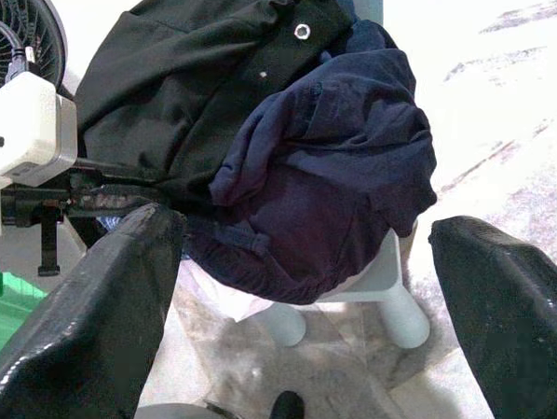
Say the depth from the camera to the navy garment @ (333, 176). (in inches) The camera is 11.3 in from the navy garment @ (333, 176).
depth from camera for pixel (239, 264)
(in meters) It's about 0.308 m away.
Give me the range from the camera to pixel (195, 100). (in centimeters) 30.9 cm, roughly.
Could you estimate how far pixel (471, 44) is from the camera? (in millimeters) About 1029 mm from the camera.
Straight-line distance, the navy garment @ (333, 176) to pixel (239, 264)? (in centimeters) 10.5 cm
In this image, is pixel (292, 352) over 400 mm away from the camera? yes
